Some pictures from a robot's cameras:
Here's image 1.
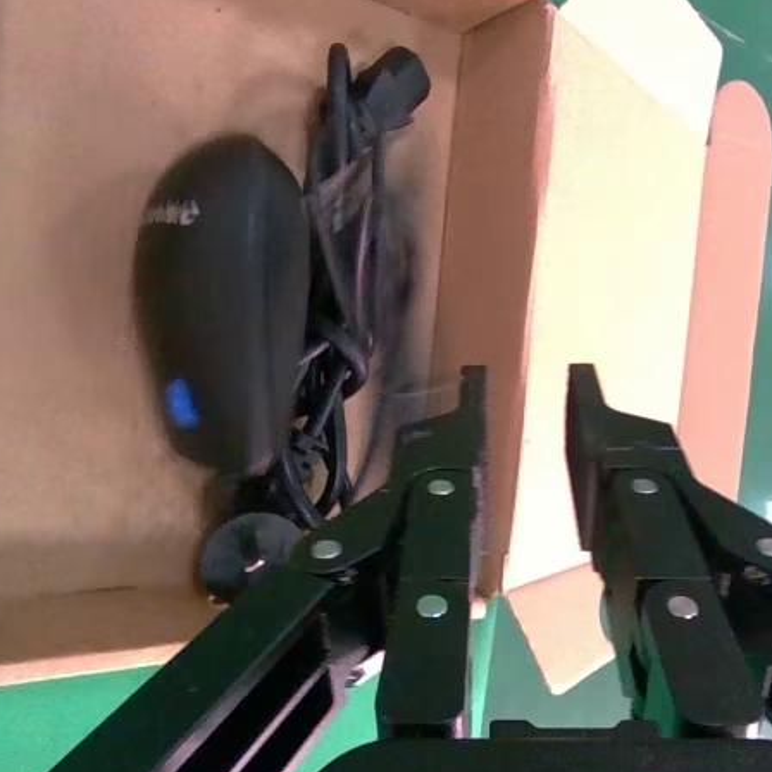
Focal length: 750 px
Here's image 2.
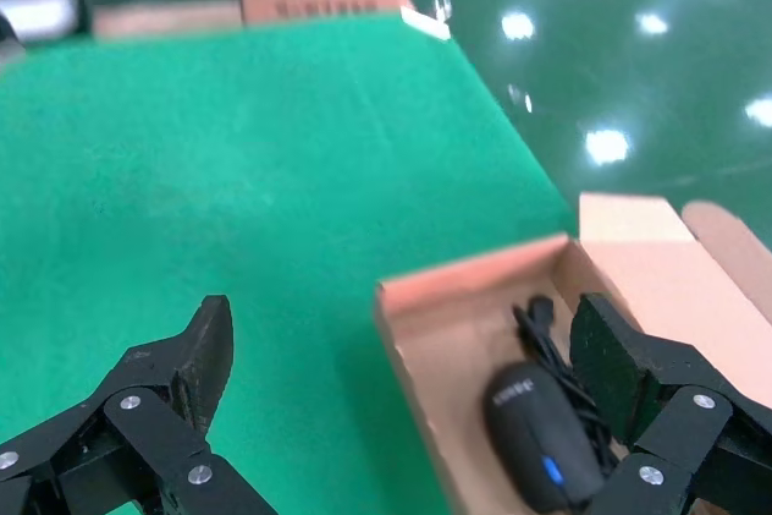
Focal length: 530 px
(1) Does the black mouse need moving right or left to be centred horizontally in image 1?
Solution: Right.
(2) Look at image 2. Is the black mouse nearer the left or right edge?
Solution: Right.
